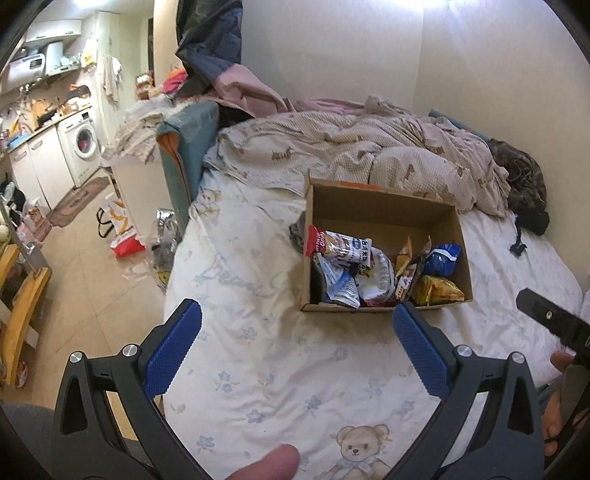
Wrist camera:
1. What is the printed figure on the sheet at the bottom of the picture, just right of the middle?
It is a teddy bear.
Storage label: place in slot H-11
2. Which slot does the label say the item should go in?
The label says it should go in slot H-11.
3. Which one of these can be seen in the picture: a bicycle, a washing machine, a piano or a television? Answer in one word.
Washing machine
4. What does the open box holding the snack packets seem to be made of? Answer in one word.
Cardboard
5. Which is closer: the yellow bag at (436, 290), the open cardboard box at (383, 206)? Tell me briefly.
The yellow bag is closest.
